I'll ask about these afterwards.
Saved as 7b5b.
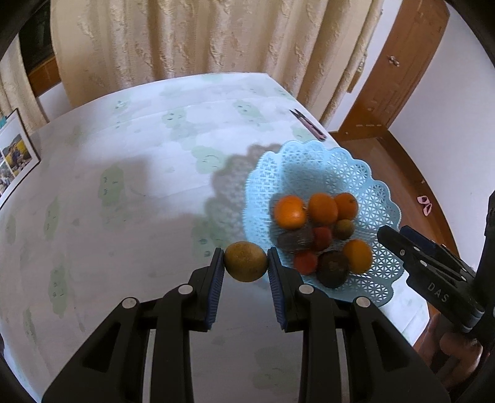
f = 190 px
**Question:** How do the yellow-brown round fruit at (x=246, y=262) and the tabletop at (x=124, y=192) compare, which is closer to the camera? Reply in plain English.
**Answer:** The yellow-brown round fruit sits closer.

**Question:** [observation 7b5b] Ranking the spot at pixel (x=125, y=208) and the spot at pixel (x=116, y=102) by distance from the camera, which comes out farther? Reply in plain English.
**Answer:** My answer is the spot at pixel (x=116, y=102).

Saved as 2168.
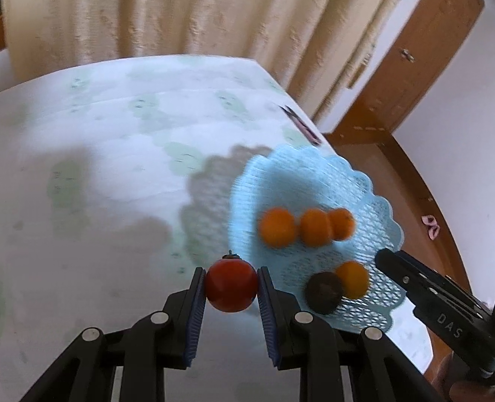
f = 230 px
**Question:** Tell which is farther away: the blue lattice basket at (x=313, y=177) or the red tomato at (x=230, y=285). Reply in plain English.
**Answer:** The blue lattice basket, by depth.

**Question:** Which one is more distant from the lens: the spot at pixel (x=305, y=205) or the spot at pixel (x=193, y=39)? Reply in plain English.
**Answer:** The spot at pixel (x=193, y=39) lies farther out.

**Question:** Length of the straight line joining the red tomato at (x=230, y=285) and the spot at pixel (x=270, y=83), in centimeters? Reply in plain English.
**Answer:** About 43.0 cm, straight-line.

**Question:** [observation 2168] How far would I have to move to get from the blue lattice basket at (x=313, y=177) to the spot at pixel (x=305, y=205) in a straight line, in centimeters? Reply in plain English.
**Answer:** Looks like 3.4 cm.

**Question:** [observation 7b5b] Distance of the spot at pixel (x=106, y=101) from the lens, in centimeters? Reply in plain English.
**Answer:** The depth is 28.5 cm.

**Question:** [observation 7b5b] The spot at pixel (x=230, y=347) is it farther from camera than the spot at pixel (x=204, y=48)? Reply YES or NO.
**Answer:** NO.

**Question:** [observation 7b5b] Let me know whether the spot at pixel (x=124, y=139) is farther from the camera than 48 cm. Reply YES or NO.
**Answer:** NO.

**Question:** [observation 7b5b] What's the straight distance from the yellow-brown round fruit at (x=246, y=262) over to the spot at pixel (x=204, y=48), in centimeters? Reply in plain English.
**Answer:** I get 64.8 cm.

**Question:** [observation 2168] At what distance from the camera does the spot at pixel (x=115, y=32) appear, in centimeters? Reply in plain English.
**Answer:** Around 44.2 cm.

